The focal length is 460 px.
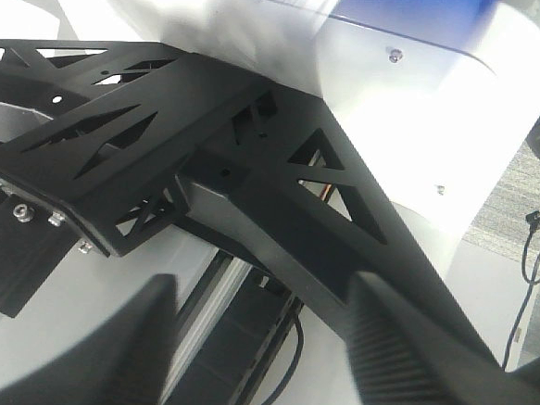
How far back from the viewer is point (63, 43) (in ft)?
1.41

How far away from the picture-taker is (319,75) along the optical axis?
381mm

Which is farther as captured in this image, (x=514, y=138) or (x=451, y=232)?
(x=451, y=232)

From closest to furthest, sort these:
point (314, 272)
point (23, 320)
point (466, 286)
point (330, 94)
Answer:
point (314, 272), point (23, 320), point (330, 94), point (466, 286)

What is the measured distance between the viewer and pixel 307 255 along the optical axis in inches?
10.13

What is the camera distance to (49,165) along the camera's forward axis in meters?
0.27

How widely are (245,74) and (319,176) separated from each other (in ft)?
0.53

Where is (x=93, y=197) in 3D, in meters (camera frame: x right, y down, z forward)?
(-0.100, -0.003, 0.260)

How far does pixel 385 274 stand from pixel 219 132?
0.577ft

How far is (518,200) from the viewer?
1051 mm

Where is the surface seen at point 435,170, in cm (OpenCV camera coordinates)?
(14.2, -2.7, 40.1)

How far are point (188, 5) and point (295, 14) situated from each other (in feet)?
0.36

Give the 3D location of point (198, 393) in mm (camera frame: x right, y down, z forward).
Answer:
(-49, 130, 321)

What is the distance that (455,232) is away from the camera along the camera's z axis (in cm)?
46.7

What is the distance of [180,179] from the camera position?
323mm

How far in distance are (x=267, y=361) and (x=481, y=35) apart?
272 mm

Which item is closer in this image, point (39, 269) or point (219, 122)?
point (39, 269)

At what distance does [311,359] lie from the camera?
1.358 feet

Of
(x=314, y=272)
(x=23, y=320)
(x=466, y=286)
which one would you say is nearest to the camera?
(x=314, y=272)

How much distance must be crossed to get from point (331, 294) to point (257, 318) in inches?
4.82

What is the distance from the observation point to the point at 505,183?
3.376 feet

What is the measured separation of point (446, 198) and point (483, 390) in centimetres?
38.0
